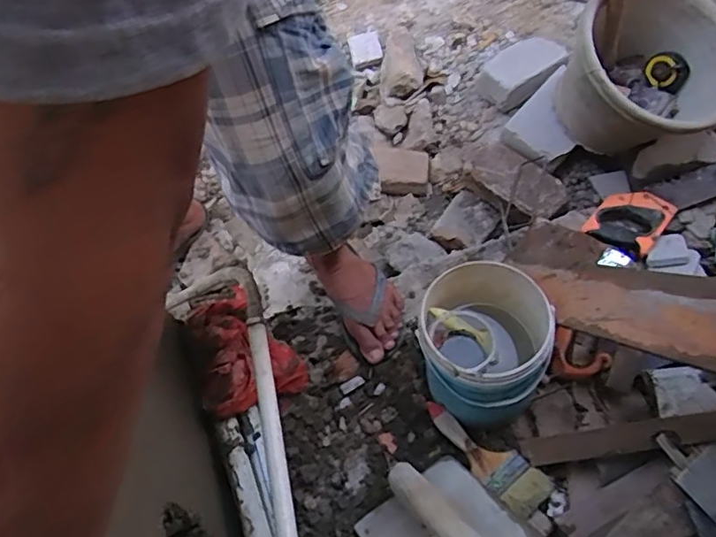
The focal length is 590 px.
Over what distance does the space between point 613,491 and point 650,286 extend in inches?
12.15

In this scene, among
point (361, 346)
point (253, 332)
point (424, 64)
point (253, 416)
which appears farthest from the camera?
point (424, 64)

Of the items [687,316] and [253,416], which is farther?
[253,416]

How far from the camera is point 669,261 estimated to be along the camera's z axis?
97.3cm

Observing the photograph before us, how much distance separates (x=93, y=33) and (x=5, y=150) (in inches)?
1.89

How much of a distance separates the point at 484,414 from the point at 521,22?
0.880 meters

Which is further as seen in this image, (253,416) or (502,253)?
(502,253)

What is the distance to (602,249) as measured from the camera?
3.215 feet

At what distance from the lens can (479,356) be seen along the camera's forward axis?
2.831 feet

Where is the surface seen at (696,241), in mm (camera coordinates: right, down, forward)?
(594, -47, 1015)

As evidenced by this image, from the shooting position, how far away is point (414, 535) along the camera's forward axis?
751 millimetres

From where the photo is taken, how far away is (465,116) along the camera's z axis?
121.9cm

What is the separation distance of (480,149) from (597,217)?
278 mm

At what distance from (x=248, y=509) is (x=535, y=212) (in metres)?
0.673

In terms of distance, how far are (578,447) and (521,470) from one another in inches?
3.43

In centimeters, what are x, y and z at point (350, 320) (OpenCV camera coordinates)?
(-1.1, 8.5, 98.7)

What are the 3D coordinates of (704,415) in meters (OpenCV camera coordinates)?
(0.457, 0.192, 0.779)

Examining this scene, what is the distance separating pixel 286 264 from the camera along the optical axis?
1.135m

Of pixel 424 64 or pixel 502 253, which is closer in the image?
pixel 502 253

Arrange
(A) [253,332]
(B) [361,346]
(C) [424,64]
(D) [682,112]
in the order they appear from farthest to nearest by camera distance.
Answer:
1. (C) [424,64]
2. (D) [682,112]
3. (B) [361,346]
4. (A) [253,332]

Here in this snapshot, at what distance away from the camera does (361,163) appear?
645mm

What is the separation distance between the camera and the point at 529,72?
3.816 ft

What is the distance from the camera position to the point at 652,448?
2.613ft
